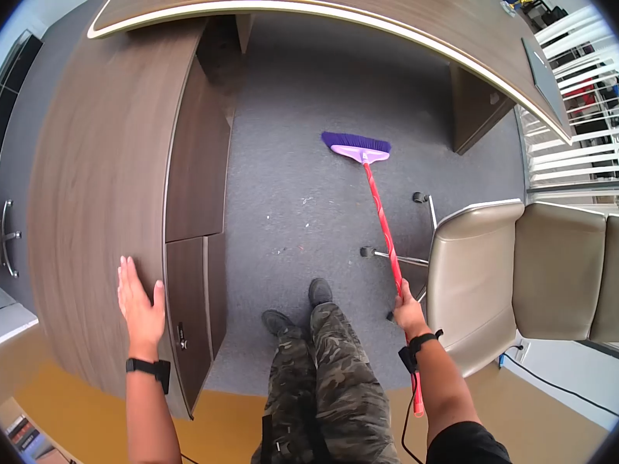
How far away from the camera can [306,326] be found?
3.498 feet

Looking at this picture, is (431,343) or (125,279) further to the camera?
(431,343)

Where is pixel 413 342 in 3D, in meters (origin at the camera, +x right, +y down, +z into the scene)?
(0.223, 0.237, 0.436)

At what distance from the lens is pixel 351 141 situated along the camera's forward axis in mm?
1051

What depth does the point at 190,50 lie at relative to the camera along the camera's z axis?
1.233 ft

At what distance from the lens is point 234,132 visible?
99.8cm

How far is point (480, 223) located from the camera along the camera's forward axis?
54.3 cm

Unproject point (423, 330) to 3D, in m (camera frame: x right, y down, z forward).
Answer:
(0.246, 0.213, 0.440)

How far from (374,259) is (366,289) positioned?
0.508ft

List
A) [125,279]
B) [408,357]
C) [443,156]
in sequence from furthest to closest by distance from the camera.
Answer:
[443,156] → [408,357] → [125,279]

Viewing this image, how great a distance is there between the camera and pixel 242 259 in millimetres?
1012

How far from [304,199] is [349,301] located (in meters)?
0.533

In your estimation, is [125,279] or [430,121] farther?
[430,121]

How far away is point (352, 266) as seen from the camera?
111.1 cm

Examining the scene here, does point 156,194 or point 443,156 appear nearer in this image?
point 156,194

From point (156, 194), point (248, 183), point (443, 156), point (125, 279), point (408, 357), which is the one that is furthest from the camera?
point (443, 156)

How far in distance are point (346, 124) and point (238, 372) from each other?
1365 mm

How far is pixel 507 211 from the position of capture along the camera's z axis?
1.720ft

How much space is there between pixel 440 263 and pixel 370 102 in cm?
94.4

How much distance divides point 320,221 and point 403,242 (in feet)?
1.433

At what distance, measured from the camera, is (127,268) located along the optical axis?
1.133 ft

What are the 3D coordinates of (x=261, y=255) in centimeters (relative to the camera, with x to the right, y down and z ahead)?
(-21.1, 10.5, 103.7)

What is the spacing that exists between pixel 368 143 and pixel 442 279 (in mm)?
707
